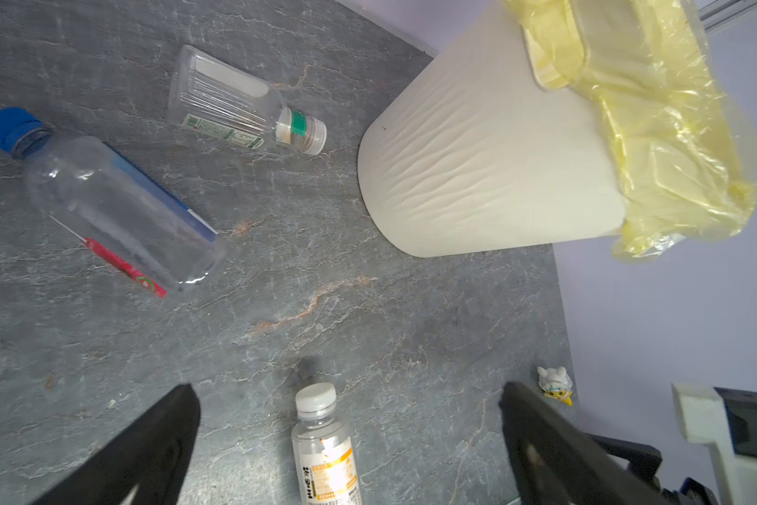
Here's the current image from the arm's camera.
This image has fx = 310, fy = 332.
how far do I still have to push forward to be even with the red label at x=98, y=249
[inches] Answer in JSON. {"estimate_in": 5.3}
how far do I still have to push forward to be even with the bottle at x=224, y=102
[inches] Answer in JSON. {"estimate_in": 9.8}
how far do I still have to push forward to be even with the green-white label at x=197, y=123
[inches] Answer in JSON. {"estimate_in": 9.7}
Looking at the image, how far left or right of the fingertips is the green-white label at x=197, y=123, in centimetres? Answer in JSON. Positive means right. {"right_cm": -13.6}
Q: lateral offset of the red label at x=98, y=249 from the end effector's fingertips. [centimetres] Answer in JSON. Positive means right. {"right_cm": -17.8}
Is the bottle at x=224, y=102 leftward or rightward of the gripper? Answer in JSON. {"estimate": "left"}
